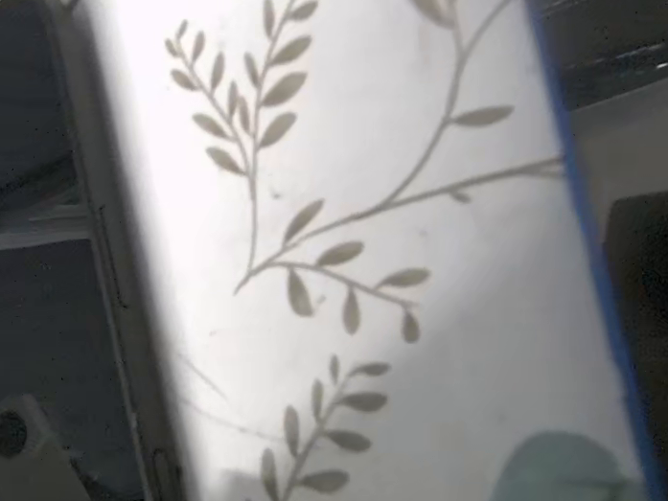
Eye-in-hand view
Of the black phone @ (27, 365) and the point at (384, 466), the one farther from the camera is the black phone @ (27, 365).
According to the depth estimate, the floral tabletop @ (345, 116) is 3.8 inches from the camera.
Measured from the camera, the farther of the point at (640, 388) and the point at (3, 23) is the point at (3, 23).
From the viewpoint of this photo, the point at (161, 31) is 4.5 inches away.
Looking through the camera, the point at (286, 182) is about 4.0 inches away.
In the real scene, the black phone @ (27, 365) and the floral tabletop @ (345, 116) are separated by 3.0 inches, point to point.
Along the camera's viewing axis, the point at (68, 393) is 4.5 inches out.
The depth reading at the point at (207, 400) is 4.1 inches.
